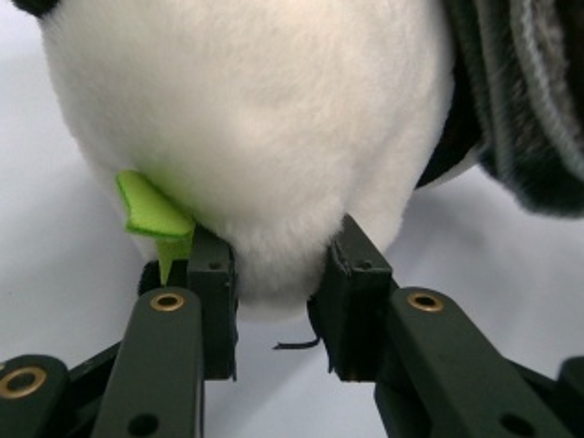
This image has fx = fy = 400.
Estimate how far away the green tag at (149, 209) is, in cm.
8.8
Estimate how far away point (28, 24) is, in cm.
21.2
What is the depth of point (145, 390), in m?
0.05
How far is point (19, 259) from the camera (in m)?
0.14
